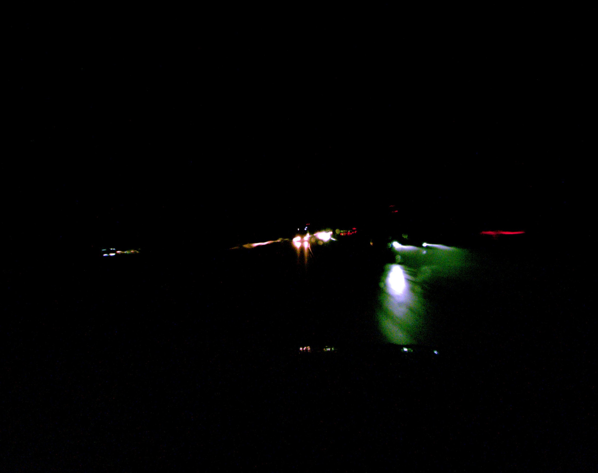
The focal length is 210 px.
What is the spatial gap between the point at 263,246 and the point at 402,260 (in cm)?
2512

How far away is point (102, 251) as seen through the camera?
2459 cm

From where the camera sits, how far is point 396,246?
48.5ft

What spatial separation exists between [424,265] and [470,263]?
2.46 meters

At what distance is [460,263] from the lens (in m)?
11.3

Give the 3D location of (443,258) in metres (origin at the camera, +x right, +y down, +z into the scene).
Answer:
(9.77, 1.32, 14.29)

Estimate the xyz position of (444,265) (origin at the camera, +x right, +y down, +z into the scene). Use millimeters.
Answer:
(7395, 1376, 10774)

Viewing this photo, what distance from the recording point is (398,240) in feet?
50.9

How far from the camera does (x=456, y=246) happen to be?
1328cm

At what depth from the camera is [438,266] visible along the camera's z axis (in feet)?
33.6

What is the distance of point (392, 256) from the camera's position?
1481cm

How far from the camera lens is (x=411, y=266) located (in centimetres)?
1076

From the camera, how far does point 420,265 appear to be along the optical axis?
10.9m

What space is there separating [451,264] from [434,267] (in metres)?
2.04

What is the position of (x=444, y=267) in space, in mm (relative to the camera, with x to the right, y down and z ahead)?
(6908, 1388, 10062)
